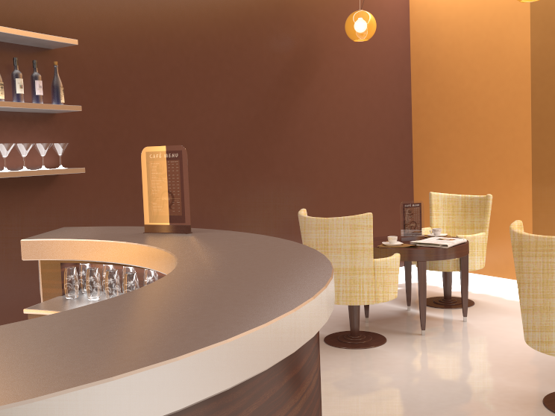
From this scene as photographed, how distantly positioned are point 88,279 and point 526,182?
484 centimetres

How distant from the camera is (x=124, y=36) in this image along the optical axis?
5.11 metres

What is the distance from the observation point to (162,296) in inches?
67.7

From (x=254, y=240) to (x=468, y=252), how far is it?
10.1 feet

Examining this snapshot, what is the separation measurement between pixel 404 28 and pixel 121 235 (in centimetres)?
533

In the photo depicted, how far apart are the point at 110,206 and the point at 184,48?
1.55 meters

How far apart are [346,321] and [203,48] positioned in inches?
105

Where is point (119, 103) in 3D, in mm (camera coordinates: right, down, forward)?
(-1223, -812, 5085)

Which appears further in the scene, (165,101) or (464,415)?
(165,101)

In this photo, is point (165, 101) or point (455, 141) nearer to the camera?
point (165, 101)

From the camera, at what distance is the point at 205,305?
5.26 ft

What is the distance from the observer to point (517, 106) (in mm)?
6507

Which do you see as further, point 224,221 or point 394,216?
point 394,216

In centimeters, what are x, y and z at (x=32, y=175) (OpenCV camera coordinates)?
(-154, -20, 411)

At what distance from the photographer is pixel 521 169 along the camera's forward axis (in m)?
6.53

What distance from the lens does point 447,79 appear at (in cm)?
716

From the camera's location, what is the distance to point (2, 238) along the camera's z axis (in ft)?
13.8

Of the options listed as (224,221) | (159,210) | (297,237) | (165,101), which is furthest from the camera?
(297,237)

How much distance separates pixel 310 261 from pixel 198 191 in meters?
3.68

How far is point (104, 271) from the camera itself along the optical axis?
308cm

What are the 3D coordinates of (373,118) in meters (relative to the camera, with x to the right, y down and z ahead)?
(1.05, -0.98, 7.26)

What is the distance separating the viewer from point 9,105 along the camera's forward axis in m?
3.94

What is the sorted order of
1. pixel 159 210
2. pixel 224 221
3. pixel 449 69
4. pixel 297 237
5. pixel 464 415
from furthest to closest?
pixel 449 69 → pixel 297 237 → pixel 224 221 → pixel 464 415 → pixel 159 210
